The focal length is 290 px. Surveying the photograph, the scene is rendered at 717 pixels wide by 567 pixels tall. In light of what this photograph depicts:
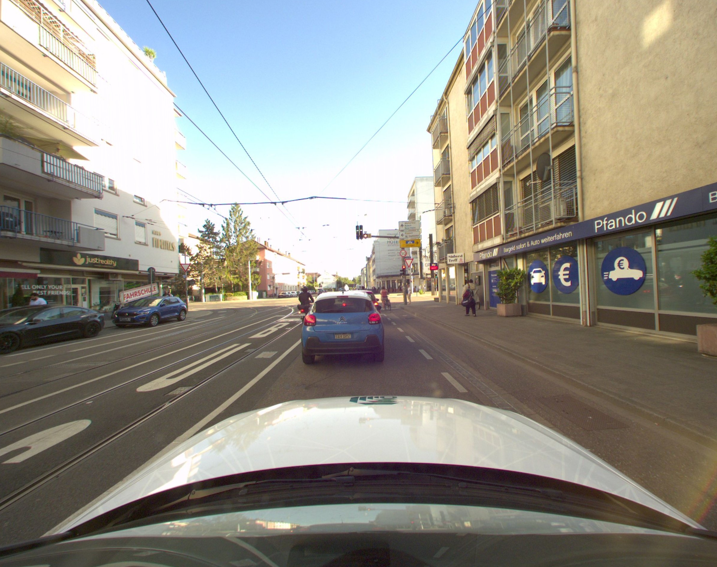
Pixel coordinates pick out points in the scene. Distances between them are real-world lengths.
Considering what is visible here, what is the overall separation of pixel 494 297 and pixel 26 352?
704 inches

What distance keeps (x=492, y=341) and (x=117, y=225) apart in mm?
22483

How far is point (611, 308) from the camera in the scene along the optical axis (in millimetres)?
7301

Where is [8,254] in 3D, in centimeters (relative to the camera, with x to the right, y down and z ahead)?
(-1499, -120, 1309)

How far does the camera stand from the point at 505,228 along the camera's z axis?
11372 millimetres

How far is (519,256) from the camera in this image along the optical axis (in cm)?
1136

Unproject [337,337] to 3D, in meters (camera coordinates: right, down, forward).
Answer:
(-0.40, 1.03, 5.62)

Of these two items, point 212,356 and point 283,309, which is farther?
point 283,309

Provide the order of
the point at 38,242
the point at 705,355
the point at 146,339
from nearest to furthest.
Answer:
the point at 705,355 → the point at 146,339 → the point at 38,242

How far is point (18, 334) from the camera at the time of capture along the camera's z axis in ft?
32.5

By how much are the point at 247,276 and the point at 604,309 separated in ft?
203

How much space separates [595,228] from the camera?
23.2 ft

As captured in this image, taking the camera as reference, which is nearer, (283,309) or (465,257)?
(465,257)

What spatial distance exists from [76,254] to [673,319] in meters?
24.0

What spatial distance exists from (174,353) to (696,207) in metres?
11.5

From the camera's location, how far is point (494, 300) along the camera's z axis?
13.8m

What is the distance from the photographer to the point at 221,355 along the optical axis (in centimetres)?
703

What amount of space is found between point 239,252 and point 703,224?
209 ft

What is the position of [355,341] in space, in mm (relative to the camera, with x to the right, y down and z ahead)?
(-35, 1107, 5605)

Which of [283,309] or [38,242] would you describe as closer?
[38,242]

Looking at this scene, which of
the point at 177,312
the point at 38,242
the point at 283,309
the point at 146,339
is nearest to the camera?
the point at 146,339

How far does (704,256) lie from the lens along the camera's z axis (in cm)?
445

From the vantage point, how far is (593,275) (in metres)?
7.85
